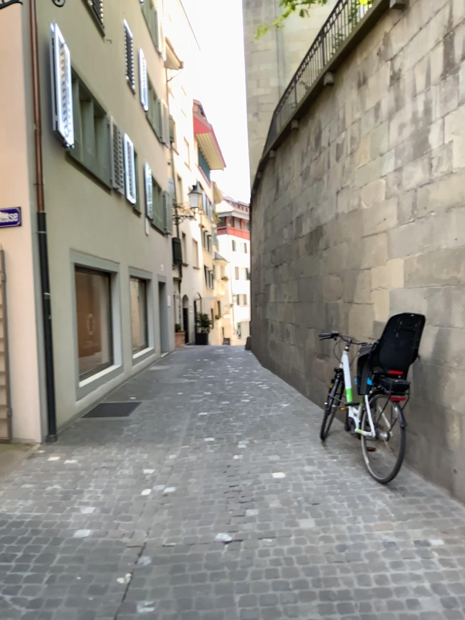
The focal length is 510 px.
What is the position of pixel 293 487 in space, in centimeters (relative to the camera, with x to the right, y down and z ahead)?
(46, 139, 395)

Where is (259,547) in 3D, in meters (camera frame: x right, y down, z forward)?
(0.16, 1.45, 3.09)

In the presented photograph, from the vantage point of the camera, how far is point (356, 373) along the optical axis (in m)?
4.57

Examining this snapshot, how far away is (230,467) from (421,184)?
9.38 feet

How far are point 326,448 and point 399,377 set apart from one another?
3.90 feet

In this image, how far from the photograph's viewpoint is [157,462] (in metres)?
4.70

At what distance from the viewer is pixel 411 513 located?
336 cm

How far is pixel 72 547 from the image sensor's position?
319cm

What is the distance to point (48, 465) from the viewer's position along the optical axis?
460 cm

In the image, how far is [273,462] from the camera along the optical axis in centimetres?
452

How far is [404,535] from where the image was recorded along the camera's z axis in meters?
3.10

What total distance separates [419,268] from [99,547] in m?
3.06

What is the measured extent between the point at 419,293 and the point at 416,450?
127 cm

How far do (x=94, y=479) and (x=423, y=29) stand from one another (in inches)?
178

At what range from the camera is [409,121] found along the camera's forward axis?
4223 mm

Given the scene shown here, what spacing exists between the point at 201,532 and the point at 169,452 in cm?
169

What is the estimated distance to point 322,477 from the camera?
410 centimetres

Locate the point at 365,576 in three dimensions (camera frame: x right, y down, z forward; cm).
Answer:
(71, 143, 271)
